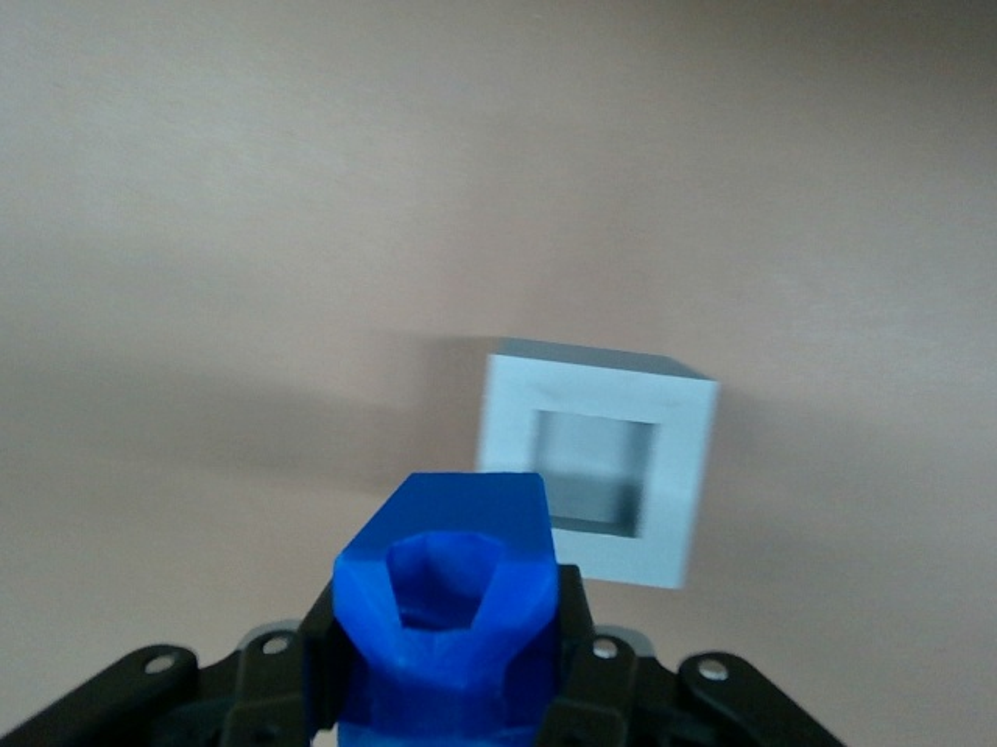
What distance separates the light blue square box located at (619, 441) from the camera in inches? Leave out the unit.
10.1
